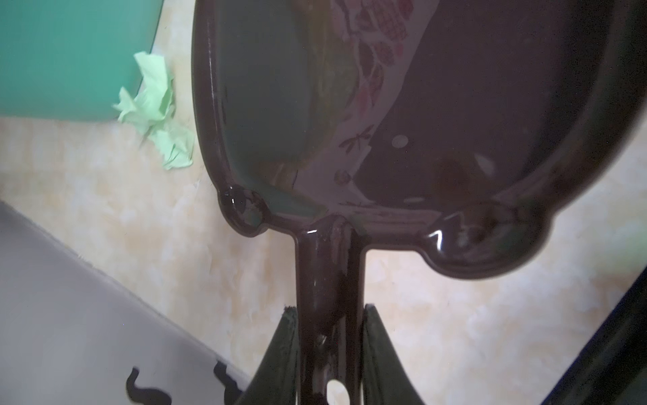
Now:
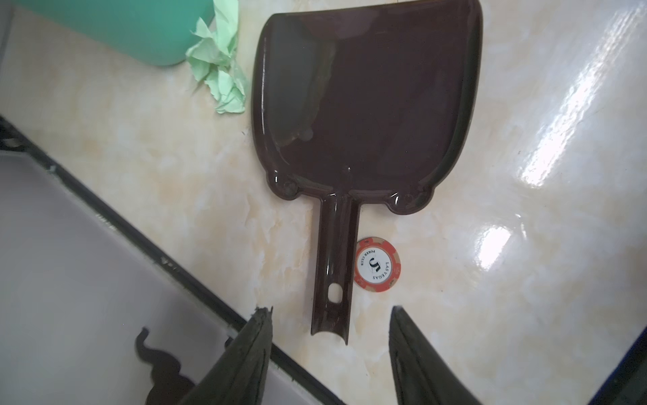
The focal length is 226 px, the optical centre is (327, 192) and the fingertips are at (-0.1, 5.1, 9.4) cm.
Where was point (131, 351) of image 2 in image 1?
[121, 393]
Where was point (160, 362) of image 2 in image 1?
[151, 401]
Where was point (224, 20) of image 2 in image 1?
[153, 79]
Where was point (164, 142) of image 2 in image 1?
[122, 195]
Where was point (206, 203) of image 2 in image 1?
[170, 253]
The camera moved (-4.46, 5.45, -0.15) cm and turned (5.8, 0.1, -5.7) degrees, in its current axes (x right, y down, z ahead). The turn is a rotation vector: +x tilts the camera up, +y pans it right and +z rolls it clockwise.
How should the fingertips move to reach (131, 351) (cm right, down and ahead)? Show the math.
Match in image 1: (121, 393)
Lens distortion: small, but non-square pixels can throw off triangulation
Estimated depth ≈ 21.4 cm
Right of the camera ≈ -18.6 cm
Down from the camera ≈ 14.0 cm
Offset = (right, down, depth) - fingertips = (-18.6, 14.0, 21.4) - (-0.1, 5.1, 9.4) = (-18.5, 8.9, 12.0) cm
Would closing now pinch that exact spot? no
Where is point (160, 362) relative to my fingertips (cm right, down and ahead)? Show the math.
Match in image 1: (151, 401)
Lens distortion: small, but non-square pixels can throw off triangulation
Estimated depth ≈ 21.7 cm
Right of the camera ≈ -16.0 cm
Down from the camera ≈ 15.3 cm
Offset = (right, down, depth) - fingertips = (-16.0, 15.3, 21.7) - (-0.1, 5.1, 9.4) = (-15.9, 10.2, 12.3) cm
Would closing now pinch that exact spot? no
